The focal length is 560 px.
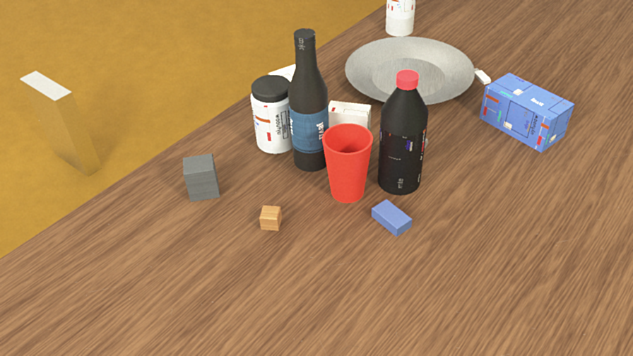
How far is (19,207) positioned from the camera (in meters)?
2.134

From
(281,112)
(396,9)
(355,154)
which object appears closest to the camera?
(355,154)

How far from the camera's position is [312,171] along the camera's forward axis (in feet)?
2.972

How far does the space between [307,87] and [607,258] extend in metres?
0.473

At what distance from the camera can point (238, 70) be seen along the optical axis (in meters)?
2.789

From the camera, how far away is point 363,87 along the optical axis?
104.8cm

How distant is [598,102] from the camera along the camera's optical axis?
3.328ft

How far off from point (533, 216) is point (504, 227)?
0.162ft

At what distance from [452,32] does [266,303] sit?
78.2 cm

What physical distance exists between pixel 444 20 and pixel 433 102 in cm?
35.3

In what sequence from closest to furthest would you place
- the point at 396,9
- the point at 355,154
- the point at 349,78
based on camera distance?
the point at 355,154 < the point at 349,78 < the point at 396,9

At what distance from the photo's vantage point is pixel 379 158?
0.843m

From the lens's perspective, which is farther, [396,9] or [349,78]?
[396,9]

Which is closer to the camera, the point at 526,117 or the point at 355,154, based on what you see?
the point at 355,154

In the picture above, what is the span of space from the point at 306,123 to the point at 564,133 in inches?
17.41

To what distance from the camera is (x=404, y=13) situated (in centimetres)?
118.2

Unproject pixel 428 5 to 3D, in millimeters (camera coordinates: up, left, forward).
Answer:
(408, -264, 1322)

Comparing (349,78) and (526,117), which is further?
(349,78)

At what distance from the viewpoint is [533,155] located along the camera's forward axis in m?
0.915

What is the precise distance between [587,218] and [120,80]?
244.7cm

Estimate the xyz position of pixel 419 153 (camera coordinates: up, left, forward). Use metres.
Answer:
(0.035, -0.149, 0.813)

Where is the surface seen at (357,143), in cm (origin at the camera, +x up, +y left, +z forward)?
(5.2, -6.1, 83.7)

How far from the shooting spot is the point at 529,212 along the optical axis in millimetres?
823
